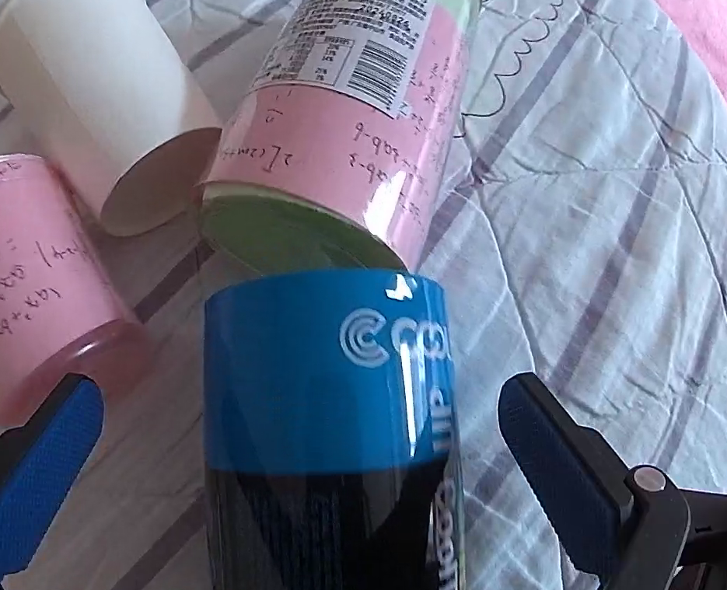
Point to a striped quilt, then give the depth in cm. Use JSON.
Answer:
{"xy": [581, 164], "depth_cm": 18.5}

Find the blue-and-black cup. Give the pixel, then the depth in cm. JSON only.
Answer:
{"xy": [332, 498], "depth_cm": 8.8}

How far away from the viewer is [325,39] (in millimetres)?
118

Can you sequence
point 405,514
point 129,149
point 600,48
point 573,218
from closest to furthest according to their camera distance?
point 405,514
point 129,149
point 573,218
point 600,48

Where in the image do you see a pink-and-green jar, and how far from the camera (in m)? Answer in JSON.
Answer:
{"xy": [355, 94], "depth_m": 0.112}

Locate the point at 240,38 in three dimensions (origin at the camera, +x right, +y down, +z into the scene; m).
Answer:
(-0.054, -0.117, 0.192)

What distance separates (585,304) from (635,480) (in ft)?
0.335

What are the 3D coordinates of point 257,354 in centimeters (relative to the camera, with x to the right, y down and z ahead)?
(-2.2, 1.3, 9.7)

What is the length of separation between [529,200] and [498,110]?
0.044m

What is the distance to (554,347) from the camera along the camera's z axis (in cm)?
16.1

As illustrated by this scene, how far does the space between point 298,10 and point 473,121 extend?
8.9 cm

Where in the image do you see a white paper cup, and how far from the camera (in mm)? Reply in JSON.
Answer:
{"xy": [99, 86], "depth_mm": 118}

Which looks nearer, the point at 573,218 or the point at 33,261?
the point at 33,261

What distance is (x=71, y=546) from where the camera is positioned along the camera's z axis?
0.125 meters

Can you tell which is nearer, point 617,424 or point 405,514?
point 405,514

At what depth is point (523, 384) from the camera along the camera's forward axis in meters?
0.108

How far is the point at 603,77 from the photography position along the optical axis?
8.02 inches

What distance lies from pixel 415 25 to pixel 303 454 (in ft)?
0.388

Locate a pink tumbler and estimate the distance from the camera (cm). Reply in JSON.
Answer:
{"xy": [21, 273], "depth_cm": 9.9}

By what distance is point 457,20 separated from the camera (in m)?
0.140

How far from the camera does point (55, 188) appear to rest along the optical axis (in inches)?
4.65

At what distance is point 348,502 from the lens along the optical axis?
88 mm
